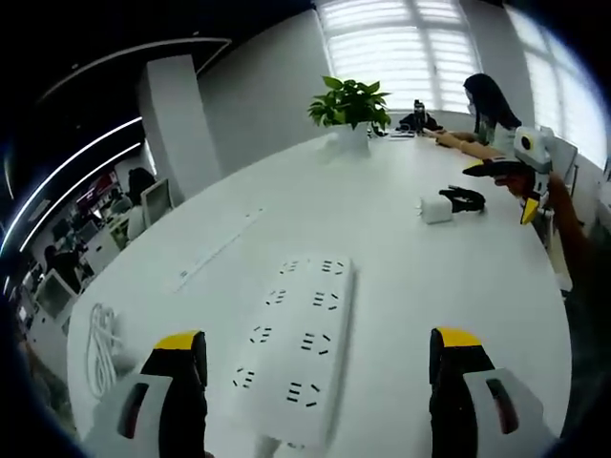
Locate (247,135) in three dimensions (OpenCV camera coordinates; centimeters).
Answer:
(-104.5, -163.8, 277.1)

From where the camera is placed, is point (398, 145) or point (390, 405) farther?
point (398, 145)

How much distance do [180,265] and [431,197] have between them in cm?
47.8

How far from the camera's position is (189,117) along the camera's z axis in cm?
209.9

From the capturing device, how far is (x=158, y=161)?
2.237m

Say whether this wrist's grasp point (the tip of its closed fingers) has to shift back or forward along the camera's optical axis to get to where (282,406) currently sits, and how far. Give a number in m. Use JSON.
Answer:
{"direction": "back", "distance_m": 0.019}

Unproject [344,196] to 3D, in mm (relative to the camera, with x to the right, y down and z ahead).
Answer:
(65, -95, 429)

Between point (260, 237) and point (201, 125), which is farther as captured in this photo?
point (201, 125)

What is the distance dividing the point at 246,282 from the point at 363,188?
32.7 cm

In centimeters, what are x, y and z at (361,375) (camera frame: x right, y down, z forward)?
(4.0, 11.6, 14.1)

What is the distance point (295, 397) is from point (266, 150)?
123.01 inches

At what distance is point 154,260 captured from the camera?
388 millimetres

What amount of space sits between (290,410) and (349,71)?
8.568 ft

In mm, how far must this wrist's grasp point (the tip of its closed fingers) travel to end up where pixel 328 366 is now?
50

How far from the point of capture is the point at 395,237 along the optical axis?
0.281 metres

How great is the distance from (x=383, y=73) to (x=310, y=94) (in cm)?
91.0

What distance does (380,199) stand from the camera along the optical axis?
0.383m

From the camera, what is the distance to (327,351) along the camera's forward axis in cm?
14.4

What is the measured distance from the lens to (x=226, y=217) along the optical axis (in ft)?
1.584

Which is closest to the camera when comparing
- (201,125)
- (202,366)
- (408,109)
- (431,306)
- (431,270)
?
(202,366)

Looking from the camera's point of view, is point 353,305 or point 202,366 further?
point 353,305

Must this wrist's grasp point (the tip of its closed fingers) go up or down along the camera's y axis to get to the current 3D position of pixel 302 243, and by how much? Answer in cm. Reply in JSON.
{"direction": "up", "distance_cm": 4.4}

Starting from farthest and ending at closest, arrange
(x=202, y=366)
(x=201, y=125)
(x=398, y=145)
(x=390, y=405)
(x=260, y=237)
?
(x=201, y=125) > (x=398, y=145) > (x=260, y=237) > (x=390, y=405) > (x=202, y=366)

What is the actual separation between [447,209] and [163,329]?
46.9cm

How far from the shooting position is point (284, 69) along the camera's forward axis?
1869 millimetres

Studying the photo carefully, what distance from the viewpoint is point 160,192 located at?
4.213ft

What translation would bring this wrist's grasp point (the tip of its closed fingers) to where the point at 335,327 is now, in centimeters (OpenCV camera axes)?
(2.1, 2.5, 3.7)
